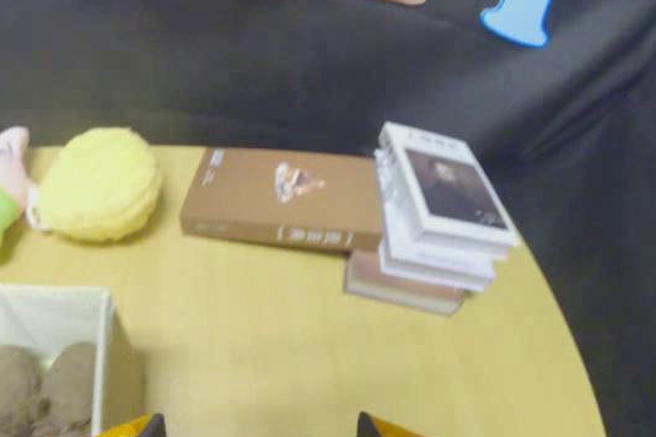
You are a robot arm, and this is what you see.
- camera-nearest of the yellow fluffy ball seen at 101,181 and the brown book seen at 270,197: The yellow fluffy ball.
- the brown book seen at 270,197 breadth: 0.26 m.
